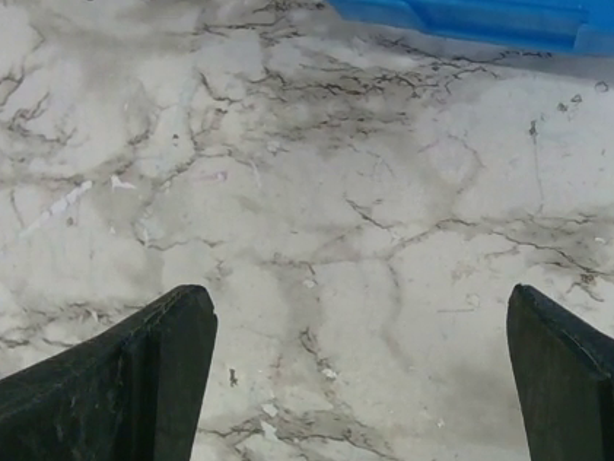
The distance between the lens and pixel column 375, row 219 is 31.1cm.
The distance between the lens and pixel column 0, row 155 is 41.3cm.
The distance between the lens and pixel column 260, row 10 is 34.6cm.
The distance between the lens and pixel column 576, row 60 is 27.7cm.
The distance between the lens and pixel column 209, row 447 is 34.0cm.
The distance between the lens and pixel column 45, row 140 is 39.9cm.
